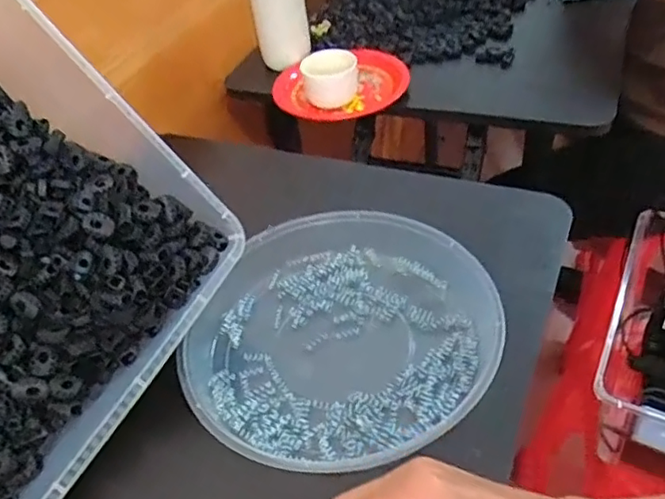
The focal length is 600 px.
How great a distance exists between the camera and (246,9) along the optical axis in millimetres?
784

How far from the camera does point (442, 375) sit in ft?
1.425

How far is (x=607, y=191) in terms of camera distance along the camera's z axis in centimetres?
91.9

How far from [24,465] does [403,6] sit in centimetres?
75.4

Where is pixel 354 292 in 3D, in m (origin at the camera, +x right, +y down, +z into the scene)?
(0.019, 0.036, 0.505)

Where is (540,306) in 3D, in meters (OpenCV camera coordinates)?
(0.319, 0.087, 0.920)

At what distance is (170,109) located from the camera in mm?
879

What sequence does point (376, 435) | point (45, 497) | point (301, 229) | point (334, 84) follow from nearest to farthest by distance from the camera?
point (45, 497) < point (376, 435) < point (301, 229) < point (334, 84)

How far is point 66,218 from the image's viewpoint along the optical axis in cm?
42.9

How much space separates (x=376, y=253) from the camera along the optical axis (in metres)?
0.531

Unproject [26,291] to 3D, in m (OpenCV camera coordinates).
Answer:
(-0.213, 0.029, 0.418)

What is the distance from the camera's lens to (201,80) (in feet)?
2.798

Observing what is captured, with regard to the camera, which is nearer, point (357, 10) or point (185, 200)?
point (185, 200)

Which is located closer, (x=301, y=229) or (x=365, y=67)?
(x=301, y=229)

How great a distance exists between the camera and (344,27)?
84.7 centimetres

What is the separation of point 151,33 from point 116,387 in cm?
56.5

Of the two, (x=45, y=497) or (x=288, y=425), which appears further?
(x=288, y=425)

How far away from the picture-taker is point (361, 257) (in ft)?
1.740

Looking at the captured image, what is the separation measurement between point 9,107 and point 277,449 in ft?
1.060

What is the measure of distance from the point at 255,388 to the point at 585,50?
2.394 ft

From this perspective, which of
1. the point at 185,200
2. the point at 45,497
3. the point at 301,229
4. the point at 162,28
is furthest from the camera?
the point at 162,28

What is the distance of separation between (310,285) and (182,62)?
18.53 inches

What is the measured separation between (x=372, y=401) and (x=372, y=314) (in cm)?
8.1
